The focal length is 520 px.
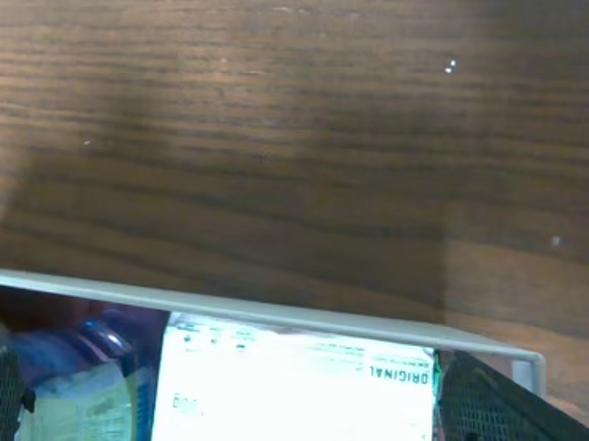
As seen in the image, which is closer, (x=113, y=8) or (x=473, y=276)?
(x=473, y=276)

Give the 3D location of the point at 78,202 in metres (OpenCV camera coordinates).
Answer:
(-0.090, -0.008, 0.205)

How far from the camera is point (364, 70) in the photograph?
0.203m

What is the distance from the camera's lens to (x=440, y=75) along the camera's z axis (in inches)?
7.90

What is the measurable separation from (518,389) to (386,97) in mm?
140

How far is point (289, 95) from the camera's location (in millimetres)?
204

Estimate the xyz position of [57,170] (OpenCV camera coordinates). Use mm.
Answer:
(-101, -21, 208)

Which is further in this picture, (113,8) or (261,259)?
(113,8)

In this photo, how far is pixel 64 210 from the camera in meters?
0.205

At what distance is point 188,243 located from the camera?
0.199m

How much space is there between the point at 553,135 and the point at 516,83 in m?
0.023

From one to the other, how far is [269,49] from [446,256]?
105 millimetres

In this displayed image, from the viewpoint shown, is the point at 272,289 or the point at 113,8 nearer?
the point at 272,289

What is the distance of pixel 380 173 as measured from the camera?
19.7cm

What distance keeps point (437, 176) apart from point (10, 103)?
18.3 cm

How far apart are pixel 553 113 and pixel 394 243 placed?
73mm

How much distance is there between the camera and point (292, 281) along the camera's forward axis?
0.636 feet

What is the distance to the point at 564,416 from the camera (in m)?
0.073

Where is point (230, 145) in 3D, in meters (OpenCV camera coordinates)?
(-0.026, -0.030, 0.203)

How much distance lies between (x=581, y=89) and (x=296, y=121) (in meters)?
0.101

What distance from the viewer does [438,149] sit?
19.7 cm
